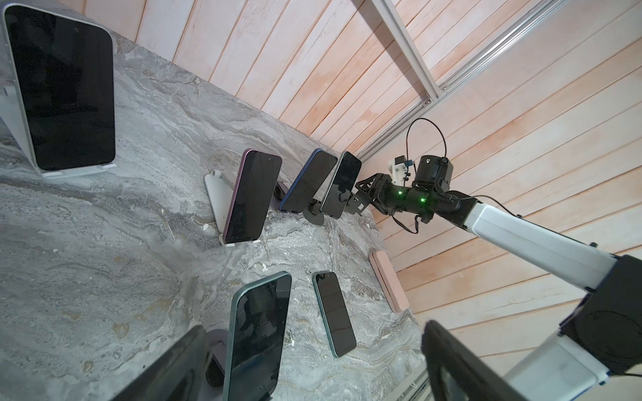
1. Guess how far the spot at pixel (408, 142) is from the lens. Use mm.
The camera is 861mm from the spot at pixel (408, 142).
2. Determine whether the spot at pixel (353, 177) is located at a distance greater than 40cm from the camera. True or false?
true
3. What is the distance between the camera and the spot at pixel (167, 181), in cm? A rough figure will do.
It's 35cm away.
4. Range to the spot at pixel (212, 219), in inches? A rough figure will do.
Approximately 15in.
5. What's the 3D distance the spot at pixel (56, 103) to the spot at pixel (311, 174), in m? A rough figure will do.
Looks like 0.34m.
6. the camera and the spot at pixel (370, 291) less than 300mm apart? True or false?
false
